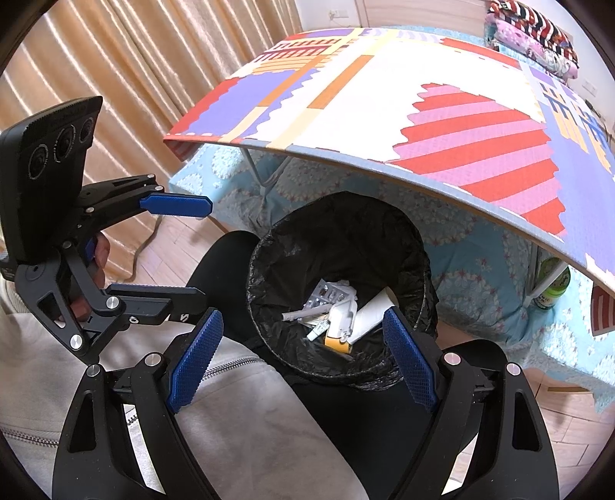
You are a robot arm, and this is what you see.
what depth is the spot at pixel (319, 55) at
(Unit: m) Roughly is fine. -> About 0.34 m from the camera.
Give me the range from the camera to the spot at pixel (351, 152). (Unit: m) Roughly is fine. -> It's about 0.20 m away.
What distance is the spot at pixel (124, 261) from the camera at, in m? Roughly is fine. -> Depth: 1.17 m.
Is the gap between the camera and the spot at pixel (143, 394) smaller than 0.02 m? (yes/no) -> no
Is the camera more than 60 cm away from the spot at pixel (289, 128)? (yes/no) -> no
